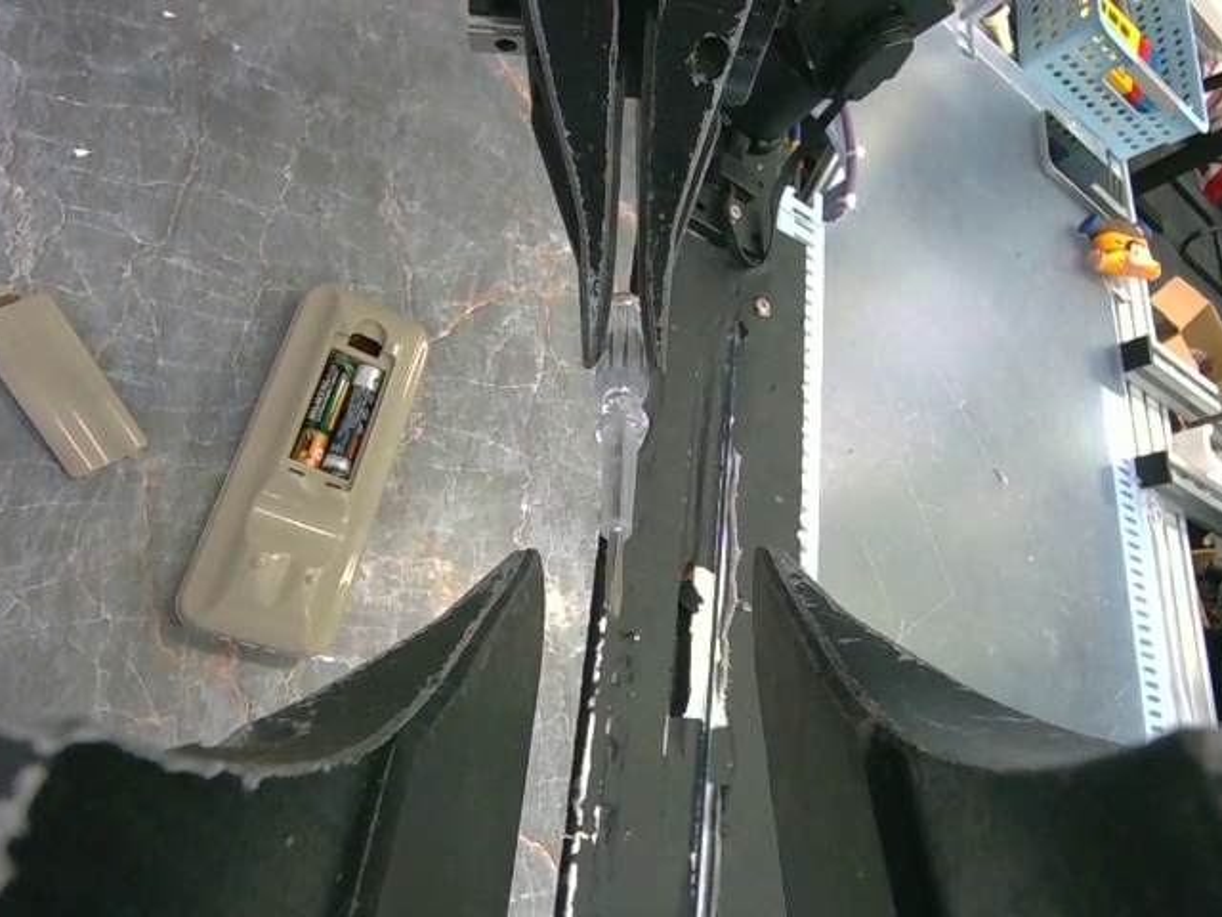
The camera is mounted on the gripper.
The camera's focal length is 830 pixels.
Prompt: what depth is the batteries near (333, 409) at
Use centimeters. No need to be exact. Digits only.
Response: 29

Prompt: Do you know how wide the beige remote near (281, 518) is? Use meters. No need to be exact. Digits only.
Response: 0.05

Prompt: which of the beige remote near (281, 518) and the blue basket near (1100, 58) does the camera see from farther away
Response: blue basket

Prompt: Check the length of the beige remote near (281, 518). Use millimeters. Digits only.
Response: 128

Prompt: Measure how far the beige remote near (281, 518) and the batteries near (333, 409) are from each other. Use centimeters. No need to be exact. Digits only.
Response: 4

